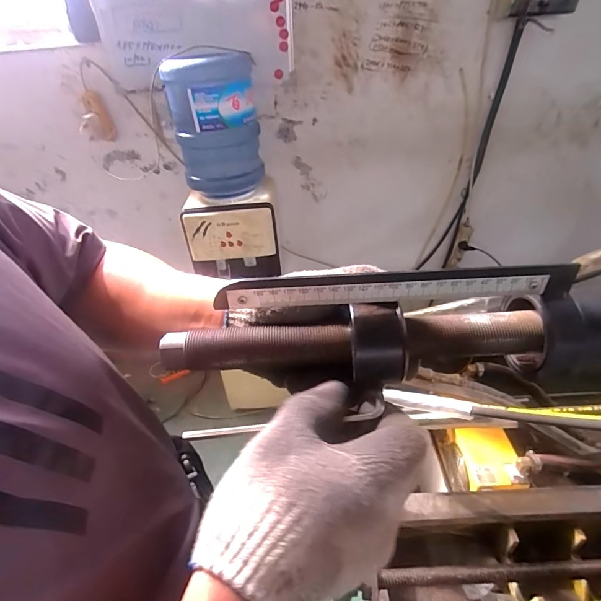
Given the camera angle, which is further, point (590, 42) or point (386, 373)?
point (590, 42)

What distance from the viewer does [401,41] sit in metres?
1.149

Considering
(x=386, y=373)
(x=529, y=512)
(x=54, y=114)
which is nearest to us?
(x=386, y=373)

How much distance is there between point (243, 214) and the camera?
3.889ft

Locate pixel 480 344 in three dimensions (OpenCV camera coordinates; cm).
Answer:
(13.0, 3.2, 27.1)

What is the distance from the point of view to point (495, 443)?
976 millimetres

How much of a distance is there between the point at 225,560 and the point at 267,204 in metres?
1.101

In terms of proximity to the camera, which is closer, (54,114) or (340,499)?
(340,499)

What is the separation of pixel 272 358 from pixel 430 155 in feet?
4.282

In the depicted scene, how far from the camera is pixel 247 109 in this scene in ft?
3.424

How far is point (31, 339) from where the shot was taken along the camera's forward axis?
0.216 meters

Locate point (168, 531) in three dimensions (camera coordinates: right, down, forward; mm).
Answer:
(-96, 167, 271)

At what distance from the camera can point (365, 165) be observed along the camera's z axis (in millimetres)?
1397

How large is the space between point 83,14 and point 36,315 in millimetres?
1355

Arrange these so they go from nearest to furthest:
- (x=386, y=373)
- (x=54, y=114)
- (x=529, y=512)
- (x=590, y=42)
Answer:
1. (x=386, y=373)
2. (x=529, y=512)
3. (x=590, y=42)
4. (x=54, y=114)

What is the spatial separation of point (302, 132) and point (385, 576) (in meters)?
1.276

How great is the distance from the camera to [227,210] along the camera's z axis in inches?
46.72

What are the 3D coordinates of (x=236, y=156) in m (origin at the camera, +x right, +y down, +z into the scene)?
(-0.198, -0.448, 1.167)

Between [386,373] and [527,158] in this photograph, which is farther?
[527,158]

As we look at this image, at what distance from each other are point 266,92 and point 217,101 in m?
0.308

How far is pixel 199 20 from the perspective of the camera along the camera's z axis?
111.7cm

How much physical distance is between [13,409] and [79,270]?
0.205m

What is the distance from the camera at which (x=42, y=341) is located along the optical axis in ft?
0.732
